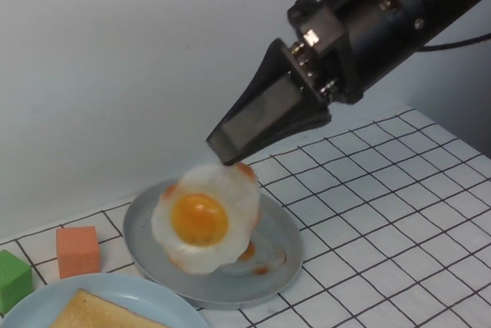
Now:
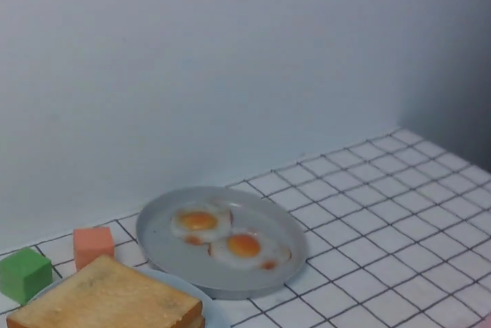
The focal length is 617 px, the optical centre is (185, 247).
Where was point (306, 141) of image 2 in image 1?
hidden
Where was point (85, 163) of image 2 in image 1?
[71, 156]
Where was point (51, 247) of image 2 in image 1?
[34, 242]
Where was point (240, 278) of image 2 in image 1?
[231, 286]
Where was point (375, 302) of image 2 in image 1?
[370, 316]
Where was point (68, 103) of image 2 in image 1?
[52, 95]
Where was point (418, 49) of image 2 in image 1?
hidden
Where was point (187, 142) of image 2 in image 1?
[182, 130]
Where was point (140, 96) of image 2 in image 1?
[132, 85]
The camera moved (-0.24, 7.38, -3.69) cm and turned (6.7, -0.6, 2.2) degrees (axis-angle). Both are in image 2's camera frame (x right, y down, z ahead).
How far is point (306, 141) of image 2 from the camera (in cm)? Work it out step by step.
In image 1: hidden, so can't triangulate
Estimated depth ≈ 85.4 cm
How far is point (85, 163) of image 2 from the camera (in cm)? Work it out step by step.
In image 1: (71, 156)
Lens distortion: small
With the camera's turn undone = (71, 156) rotated by (-6.7, 0.6, -2.2) degrees = (77, 233)
Shift in y = 233 − 163 = 70 px
Pixels from centre = 233 − 247 = -14 px
Depth = (focal length × move down − pixels from centre × move ahead) / shift = (617 × 7.38 − (-14) × (-3.69)) / 70 = (4553.46 − 51.66) / 70 = 4501.8 / 70 = 64.3 cm
